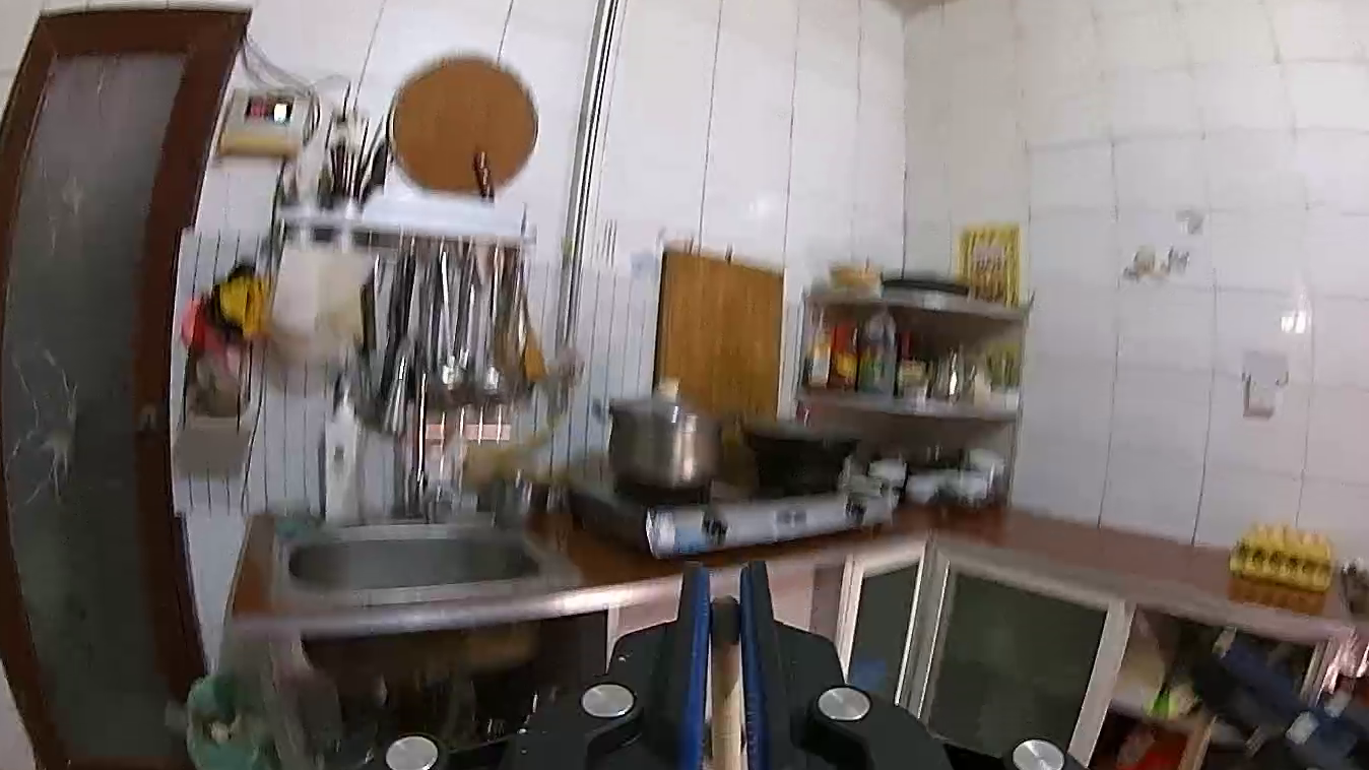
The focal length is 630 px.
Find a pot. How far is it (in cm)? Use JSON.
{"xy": [663, 443], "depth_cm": 125.1}
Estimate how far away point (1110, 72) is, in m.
1.549
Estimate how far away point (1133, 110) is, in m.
1.508
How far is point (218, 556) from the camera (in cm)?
102.0
